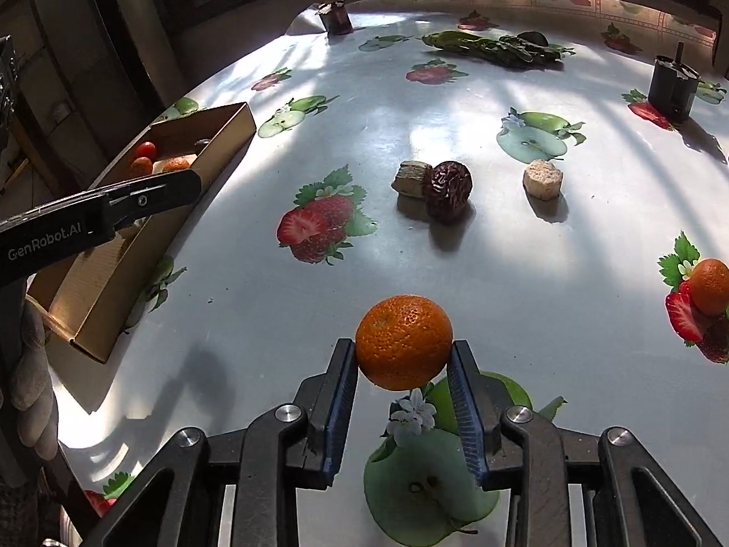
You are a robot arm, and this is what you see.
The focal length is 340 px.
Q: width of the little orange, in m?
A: 0.033 m or so.
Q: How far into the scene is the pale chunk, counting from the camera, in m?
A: That's 0.218 m.
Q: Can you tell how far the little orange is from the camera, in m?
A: The camera is 0.106 m from the little orange.
